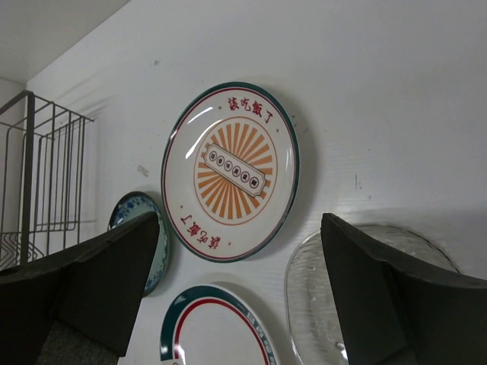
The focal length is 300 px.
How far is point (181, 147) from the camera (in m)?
0.387
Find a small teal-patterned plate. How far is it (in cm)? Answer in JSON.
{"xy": [135, 203], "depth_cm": 44.3}
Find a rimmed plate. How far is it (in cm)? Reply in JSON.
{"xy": [230, 163], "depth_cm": 34.8}
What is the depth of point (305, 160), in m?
0.295
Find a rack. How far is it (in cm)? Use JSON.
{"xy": [42, 161], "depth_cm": 68.5}
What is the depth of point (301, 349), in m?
0.279
